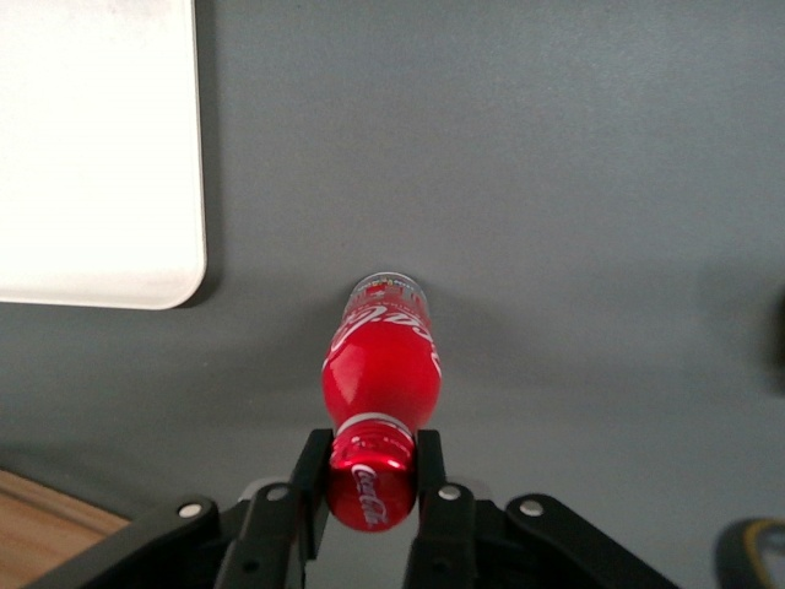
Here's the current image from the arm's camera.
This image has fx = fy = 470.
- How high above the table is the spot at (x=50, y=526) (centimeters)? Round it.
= 2
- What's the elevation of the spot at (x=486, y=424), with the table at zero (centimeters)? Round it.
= 0
